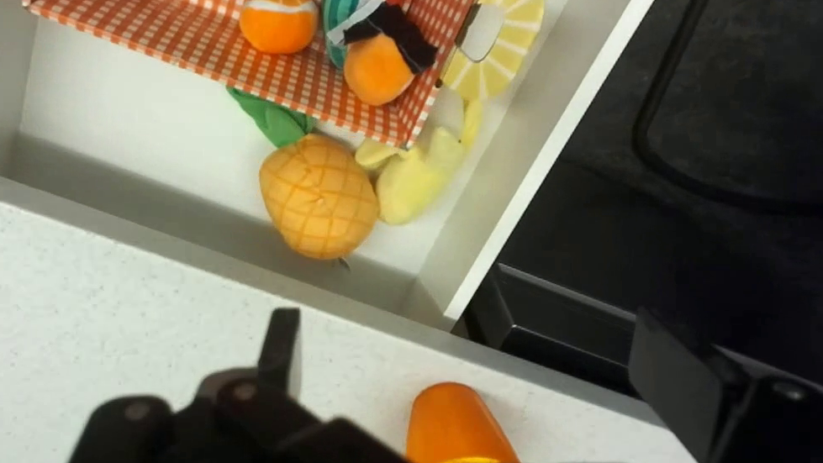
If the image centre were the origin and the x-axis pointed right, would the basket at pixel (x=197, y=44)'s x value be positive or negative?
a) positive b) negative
b)
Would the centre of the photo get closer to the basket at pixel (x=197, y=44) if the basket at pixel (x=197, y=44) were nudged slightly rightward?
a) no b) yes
b)
